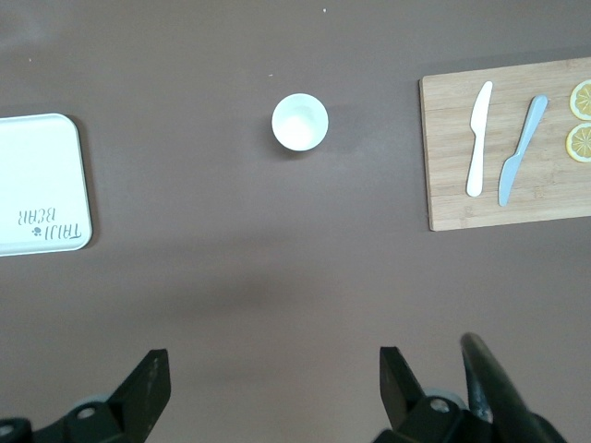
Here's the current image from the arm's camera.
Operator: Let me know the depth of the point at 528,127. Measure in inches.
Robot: About 21.1 in
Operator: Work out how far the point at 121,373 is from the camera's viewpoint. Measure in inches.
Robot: About 24.1 in
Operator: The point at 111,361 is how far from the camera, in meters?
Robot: About 0.611 m
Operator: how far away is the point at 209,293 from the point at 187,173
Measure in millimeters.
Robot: About 200 mm
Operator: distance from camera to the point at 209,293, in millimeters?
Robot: About 594 mm
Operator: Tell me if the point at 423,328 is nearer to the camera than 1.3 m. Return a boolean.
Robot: True
